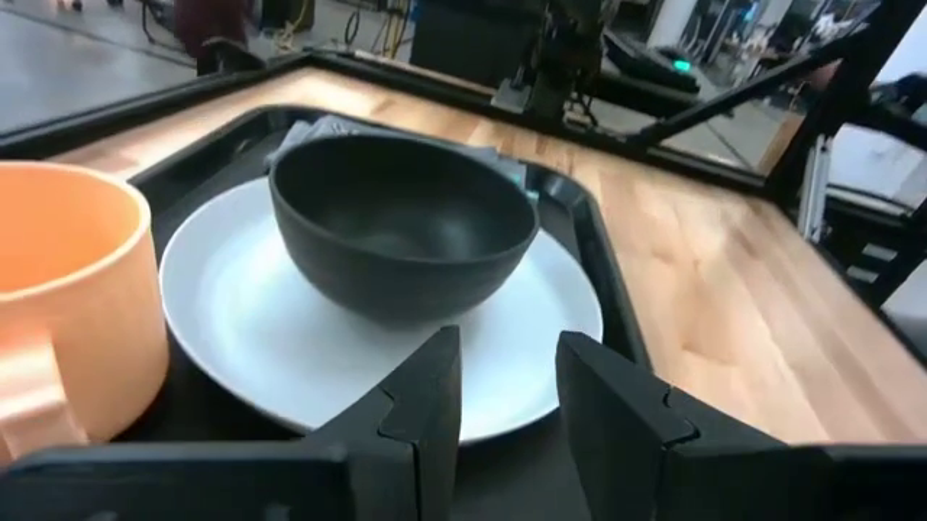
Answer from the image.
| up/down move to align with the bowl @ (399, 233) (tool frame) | down 0.026 meters |
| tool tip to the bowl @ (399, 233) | 0.194 meters |
